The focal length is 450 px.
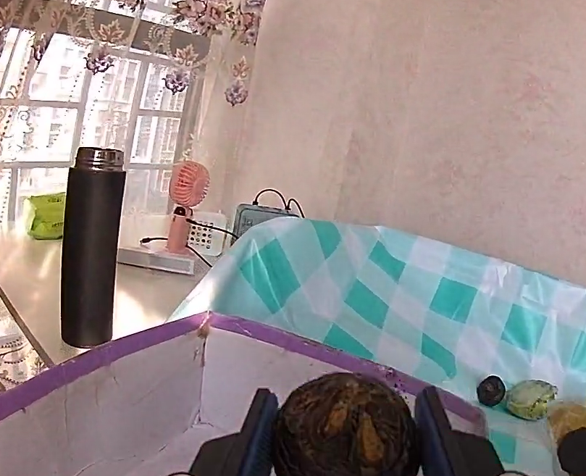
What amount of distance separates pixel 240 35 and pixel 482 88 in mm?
643

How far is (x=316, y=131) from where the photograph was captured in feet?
3.436

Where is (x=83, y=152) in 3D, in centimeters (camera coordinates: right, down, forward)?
(-22.1, -9.4, 42.8)

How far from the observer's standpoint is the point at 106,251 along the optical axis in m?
0.458

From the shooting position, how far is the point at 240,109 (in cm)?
117.4

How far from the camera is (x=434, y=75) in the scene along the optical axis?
1091 millimetres

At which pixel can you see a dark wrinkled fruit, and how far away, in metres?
[345, 445], 0.091 metres

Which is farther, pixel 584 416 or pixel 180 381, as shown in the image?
pixel 180 381

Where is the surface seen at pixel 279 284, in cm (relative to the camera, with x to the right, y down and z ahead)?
(-1.3, 4.5, 44.0)

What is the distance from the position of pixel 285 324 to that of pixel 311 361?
0.081 meters

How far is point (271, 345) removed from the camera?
360 mm

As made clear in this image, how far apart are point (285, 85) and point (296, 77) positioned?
0.041 metres

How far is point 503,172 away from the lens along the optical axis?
99.4 centimetres

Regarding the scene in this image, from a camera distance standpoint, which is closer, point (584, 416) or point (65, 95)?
point (584, 416)

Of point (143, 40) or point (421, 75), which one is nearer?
point (143, 40)

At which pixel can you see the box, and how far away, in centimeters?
(75, 453), 26.5 centimeters

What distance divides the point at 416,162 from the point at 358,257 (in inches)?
25.42

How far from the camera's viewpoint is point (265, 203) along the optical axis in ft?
3.431

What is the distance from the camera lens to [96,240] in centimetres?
44.5
